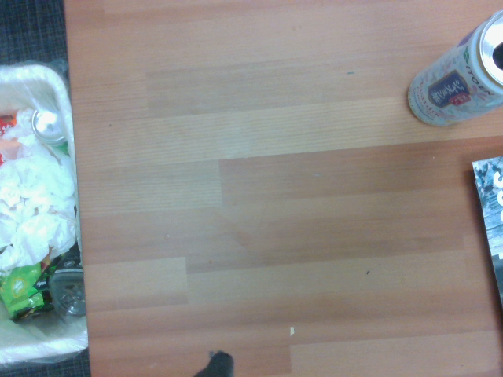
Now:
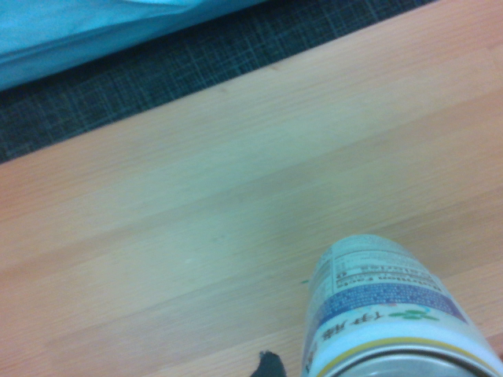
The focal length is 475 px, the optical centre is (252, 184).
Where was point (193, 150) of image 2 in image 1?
out of view
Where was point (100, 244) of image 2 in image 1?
[226, 10]
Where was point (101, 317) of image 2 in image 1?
[215, 60]
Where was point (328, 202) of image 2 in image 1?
[391, 20]
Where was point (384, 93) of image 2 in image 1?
out of view
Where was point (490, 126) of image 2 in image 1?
out of view
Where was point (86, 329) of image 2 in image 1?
[203, 66]
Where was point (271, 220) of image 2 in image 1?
[348, 23]
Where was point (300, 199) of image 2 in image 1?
[372, 14]
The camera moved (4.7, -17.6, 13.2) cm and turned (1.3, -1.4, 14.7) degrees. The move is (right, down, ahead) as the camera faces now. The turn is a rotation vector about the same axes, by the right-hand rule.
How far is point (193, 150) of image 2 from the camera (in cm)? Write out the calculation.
Same point in image 1: out of view, so can't triangulate
Depth by eye ≈ 30.5 cm
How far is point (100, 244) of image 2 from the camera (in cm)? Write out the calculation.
Same point in image 1: (226, 10)
Lens distortion: small
With the camera's turn undone = (226, 10) rotated by (-1.3, 1.4, -14.7) degrees = (196, 33)
Disparity in y = 33 − 244 = -211 px
Pixels from centre = 33 − 184 = -151 px
Depth = (focal length × move down − pixels from centre × move ahead) / disparity = (475 × (-17.6) − (-151) × 13.2) / (-211) = (-8360 − (-1993.2)) / (-211) = -6366.8 / (-211) = 30.2 cm
